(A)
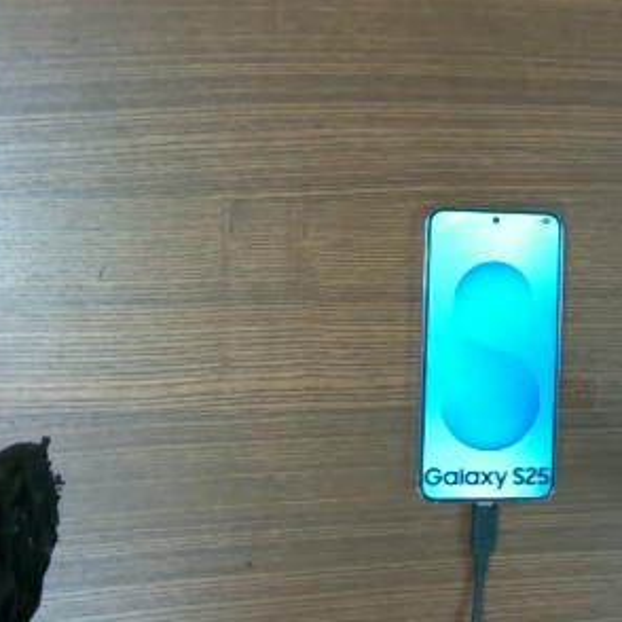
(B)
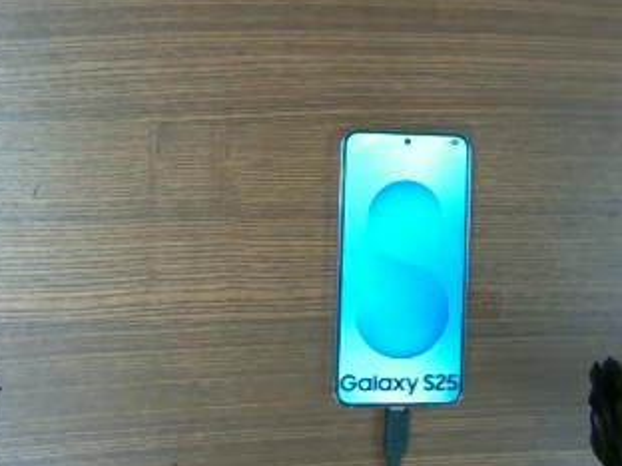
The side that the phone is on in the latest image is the right.
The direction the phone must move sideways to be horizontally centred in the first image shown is left.
